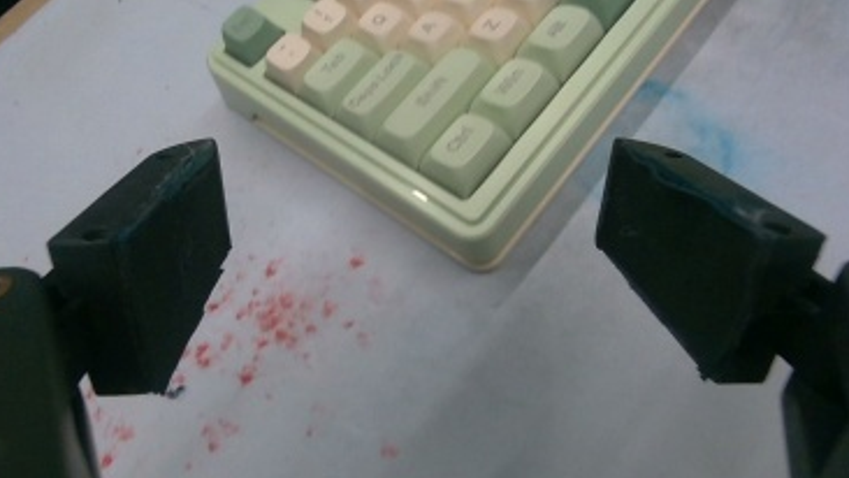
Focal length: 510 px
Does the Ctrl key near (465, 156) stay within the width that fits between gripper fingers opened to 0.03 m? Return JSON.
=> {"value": true}
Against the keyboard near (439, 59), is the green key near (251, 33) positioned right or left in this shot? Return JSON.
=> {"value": "left"}
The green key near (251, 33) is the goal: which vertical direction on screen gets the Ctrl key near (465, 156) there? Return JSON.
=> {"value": "up"}
